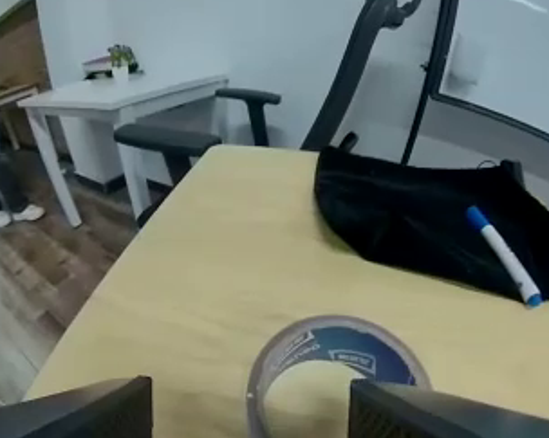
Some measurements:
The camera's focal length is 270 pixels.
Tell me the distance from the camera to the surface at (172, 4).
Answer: Somewhere near 98.2 cm.
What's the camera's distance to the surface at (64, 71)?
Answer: About 118.5 cm from the camera.
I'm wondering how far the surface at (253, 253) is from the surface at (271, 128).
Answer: About 98.5 cm, straight-line.
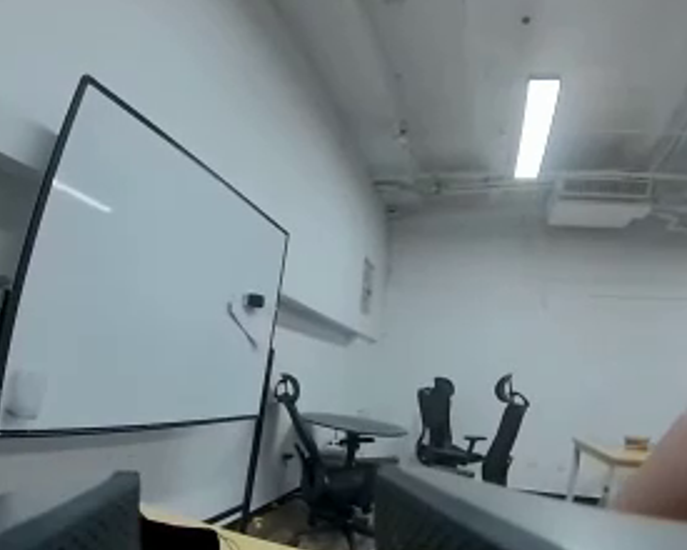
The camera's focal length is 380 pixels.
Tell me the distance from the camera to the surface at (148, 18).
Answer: Somewhere near 104.9 cm.
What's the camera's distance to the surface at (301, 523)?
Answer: About 204.9 cm from the camera.
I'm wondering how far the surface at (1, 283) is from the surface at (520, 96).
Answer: About 329.7 cm, straight-line.
